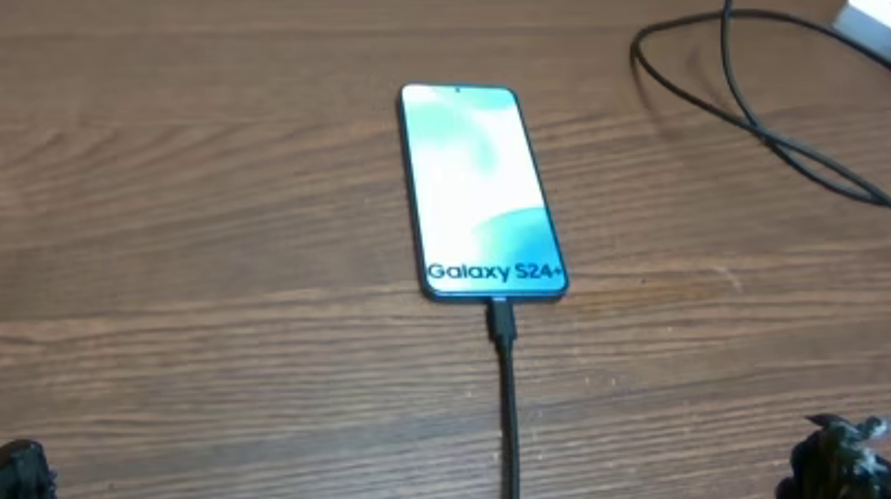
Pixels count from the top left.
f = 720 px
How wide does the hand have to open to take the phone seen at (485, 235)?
around 75 millimeters
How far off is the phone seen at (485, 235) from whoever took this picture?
around 379 millimeters
